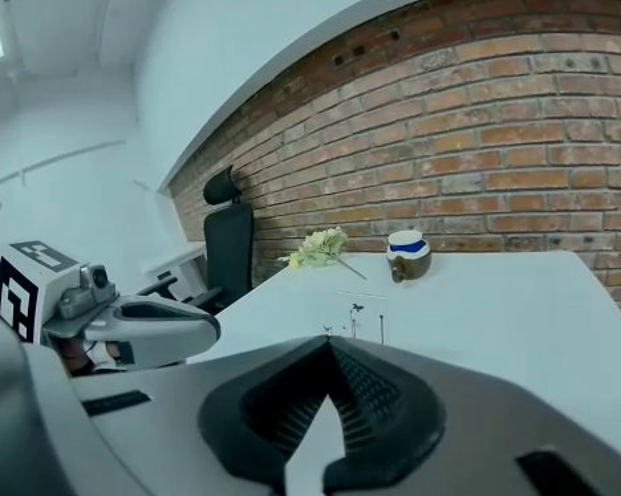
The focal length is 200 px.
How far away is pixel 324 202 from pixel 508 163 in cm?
61.0

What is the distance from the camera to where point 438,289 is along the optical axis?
13.08 inches

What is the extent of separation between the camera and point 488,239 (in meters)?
0.434

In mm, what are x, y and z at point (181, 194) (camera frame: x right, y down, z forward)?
(-1315, -528, 1843)

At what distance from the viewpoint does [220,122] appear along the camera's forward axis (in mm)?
903

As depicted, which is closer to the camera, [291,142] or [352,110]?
[352,110]

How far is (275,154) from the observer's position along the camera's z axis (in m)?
0.831

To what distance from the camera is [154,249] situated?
2.036 meters

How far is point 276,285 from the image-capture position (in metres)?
0.567

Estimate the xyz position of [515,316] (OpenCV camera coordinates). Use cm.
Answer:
(30.1, 10.7, 20.2)

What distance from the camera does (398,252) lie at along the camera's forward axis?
38.1cm

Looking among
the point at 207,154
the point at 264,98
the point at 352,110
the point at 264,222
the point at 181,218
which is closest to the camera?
the point at 352,110

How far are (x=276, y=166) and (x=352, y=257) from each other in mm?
547

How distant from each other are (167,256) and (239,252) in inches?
49.39

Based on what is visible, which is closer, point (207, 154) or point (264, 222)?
point (264, 222)

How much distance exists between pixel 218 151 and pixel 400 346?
4.345 feet

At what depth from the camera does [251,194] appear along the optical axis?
1.053 m

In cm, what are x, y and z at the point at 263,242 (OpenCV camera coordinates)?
(-27.1, -3.4, 114.9)

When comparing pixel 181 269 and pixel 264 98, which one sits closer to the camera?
pixel 264 98

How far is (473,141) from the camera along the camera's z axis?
373 mm

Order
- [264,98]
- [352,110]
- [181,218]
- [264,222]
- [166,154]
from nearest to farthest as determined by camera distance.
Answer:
1. [352,110]
2. [264,98]
3. [264,222]
4. [166,154]
5. [181,218]

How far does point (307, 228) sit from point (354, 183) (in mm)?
313

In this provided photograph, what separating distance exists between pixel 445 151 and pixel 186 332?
2.051 ft
